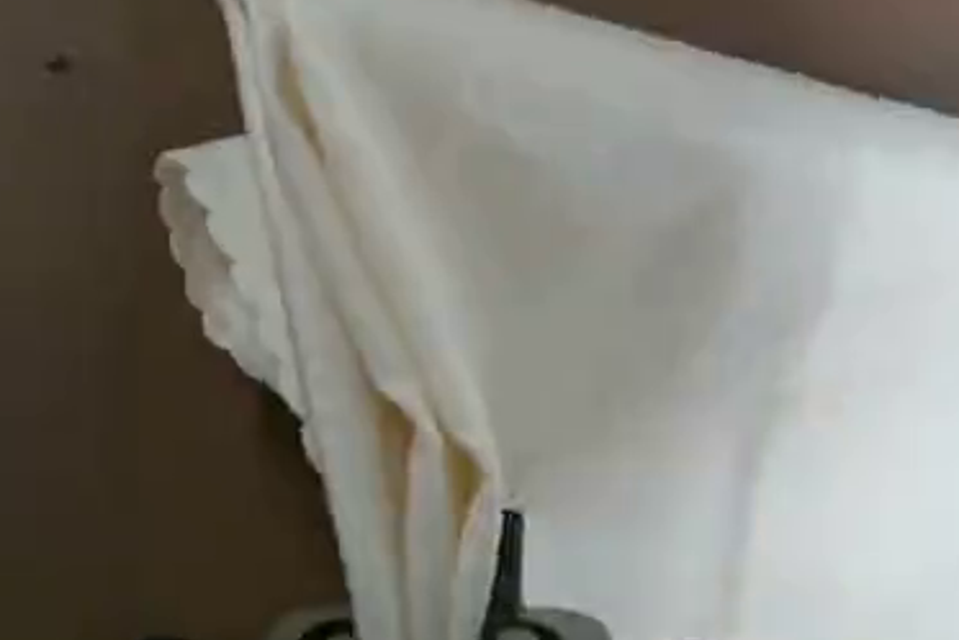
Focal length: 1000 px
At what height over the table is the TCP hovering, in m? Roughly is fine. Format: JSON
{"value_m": 0.06}
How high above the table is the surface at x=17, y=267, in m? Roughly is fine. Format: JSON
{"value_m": 0.00}
